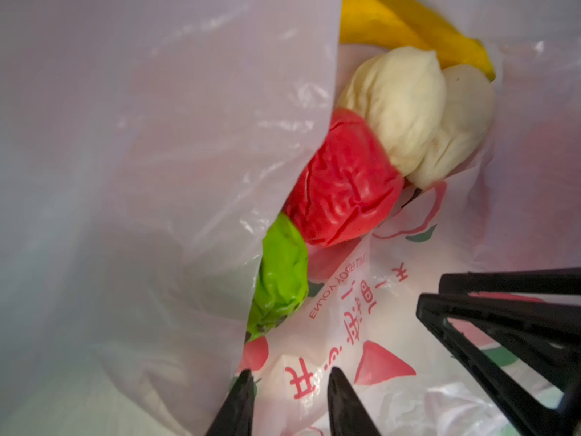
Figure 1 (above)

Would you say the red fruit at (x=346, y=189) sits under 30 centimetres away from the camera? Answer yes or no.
Yes

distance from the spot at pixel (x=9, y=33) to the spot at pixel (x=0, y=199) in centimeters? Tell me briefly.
Somewhere around 7.6 centimetres.

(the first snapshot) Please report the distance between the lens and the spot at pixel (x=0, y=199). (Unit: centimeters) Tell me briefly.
Roughly 12.1 centimetres.

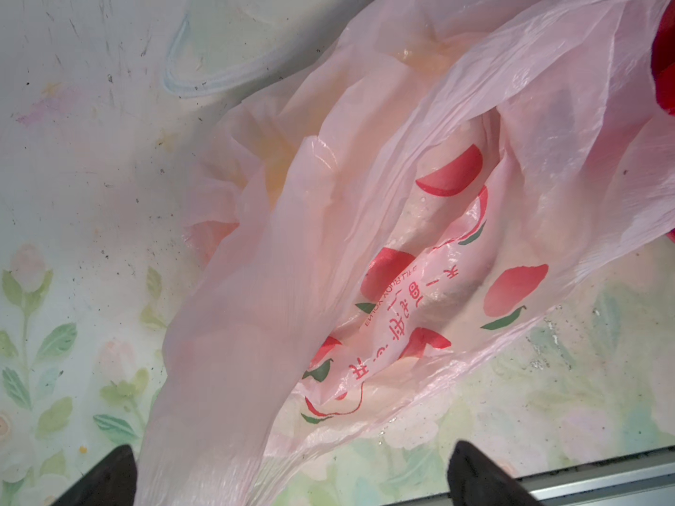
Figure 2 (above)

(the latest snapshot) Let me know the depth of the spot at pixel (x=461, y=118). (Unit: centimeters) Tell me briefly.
About 23.6 centimetres.

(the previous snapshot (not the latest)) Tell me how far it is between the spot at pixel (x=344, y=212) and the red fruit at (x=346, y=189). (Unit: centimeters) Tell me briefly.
They're about 1.0 centimetres apart.

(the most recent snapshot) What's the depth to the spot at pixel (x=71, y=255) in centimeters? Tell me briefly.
It's about 29.6 centimetres away.

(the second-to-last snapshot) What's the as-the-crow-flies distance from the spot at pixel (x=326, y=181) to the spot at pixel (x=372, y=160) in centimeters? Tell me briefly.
It comes to 2.6 centimetres.

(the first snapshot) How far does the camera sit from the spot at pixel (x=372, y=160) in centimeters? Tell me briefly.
I'd say 12.4 centimetres.

